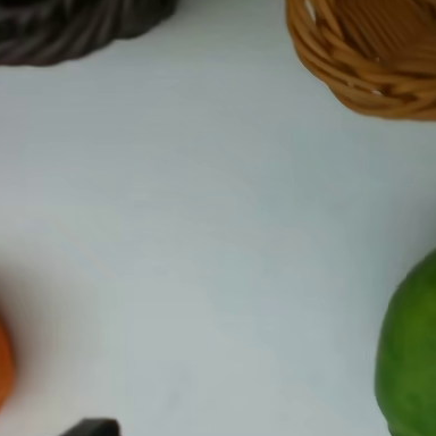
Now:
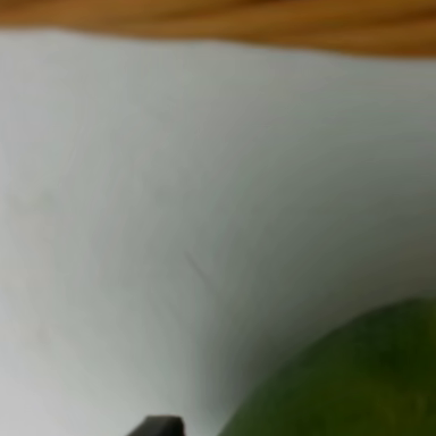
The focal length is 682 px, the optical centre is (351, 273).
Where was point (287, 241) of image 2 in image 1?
[434, 239]
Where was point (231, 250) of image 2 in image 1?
[407, 243]
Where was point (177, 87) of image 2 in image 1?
[387, 169]
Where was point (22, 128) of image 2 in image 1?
[321, 188]
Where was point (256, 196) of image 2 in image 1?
[419, 217]
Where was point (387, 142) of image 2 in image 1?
out of view
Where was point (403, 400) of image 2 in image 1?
out of view
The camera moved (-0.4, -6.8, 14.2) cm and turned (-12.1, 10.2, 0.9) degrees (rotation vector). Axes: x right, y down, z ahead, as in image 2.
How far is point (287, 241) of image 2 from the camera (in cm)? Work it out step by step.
Match in image 1: (434, 239)
Lens distortion: small
Corrected for the turn = (434, 239) rotated by (12.1, -10.2, -0.9) degrees = (311, 91)
Disparity in y = 91 - 241 = -150 px
Pixels from centre = 91 - 273 = -182 px
Depth = (focal length · move down - pixels from centre · move ahead) / disparity = (682 · (-6.8) - (-182) · 14.2) / (-150) = (-4637.6 - (-2584.4)) / (-150) = -2053.2 / (-150) = 13.7 cm
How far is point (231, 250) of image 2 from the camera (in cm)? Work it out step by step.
Match in image 1: (407, 243)
Lens distortion: small
Corrected for the turn = (407, 243) rotated by (12.1, -10.2, -0.9) degrees = (283, 95)
Disparity in y = 95 - 250 = -155 px
Pixels from centre = 95 - 273 = -178 px
Depth = (focal length · move down - pixels from centre · move ahead) / disparity = (682 · (-6.8) - (-178) · 14.2) / (-155) = (-4637.6 - (-2527.6)) / (-155) = -2110 / (-155) = 13.6 cm
